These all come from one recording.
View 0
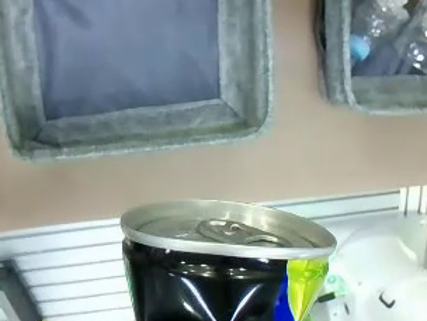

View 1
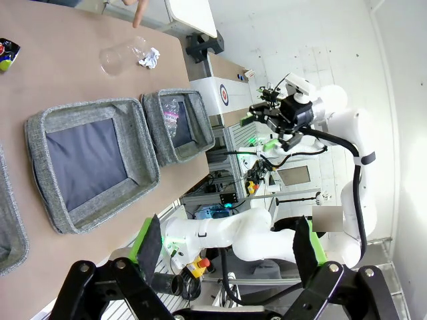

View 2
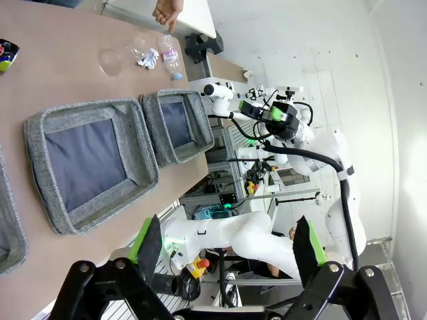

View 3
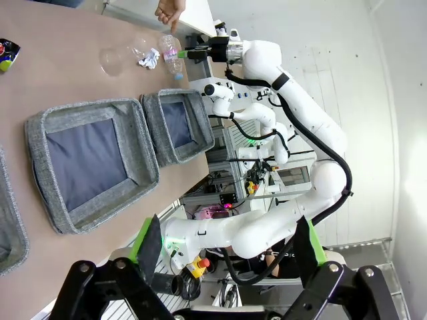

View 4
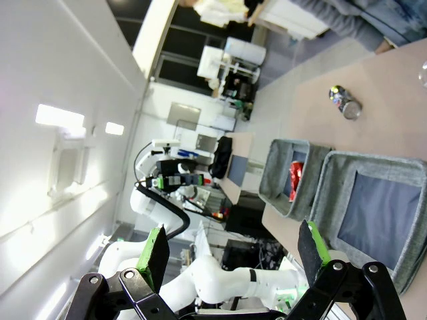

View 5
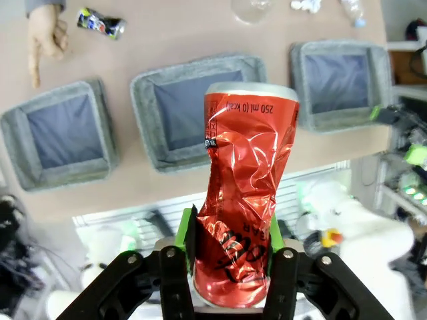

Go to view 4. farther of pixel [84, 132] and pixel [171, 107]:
pixel [171, 107]
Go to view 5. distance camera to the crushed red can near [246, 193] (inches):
4.7
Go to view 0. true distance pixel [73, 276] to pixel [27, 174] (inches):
10.6
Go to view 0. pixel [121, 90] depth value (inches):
22.8
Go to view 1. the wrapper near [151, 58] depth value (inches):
27.3
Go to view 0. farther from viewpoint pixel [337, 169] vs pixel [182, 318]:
pixel [337, 169]
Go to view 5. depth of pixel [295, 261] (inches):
4.0
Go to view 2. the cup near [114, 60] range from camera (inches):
22.7
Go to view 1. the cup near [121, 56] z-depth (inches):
23.6
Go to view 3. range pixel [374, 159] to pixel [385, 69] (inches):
41.7
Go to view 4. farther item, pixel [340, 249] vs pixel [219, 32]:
pixel [219, 32]
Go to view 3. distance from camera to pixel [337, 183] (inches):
23.4
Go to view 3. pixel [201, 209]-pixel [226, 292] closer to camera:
pixel [226, 292]
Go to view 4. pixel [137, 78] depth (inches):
186.1
